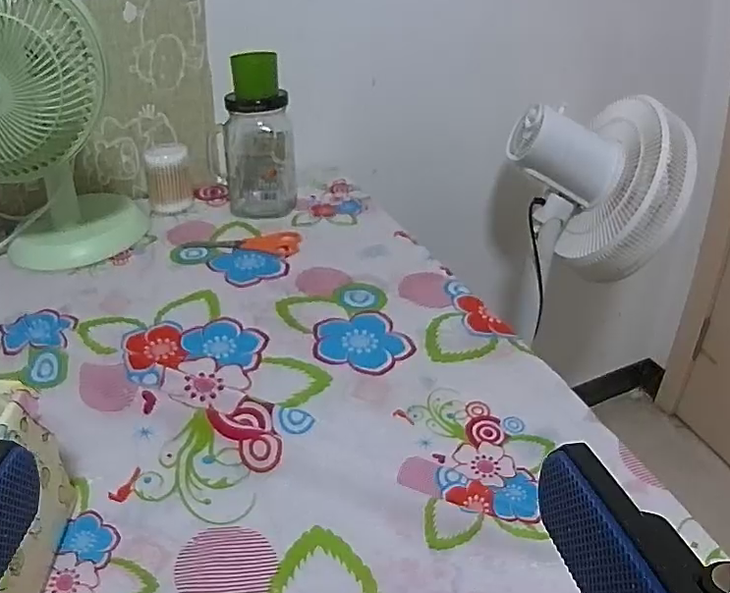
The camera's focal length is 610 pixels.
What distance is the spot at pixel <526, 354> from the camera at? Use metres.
Somewhere near 0.473m.
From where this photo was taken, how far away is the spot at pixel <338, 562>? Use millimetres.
The depth is 310mm.
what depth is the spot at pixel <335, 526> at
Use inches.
I'd estimate 13.0in.
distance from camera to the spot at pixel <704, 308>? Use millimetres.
The spot at pixel <704, 308> sits about 1263mm away.
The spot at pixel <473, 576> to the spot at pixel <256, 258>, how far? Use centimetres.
Roughly 39.8cm.
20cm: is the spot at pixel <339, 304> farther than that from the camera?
yes
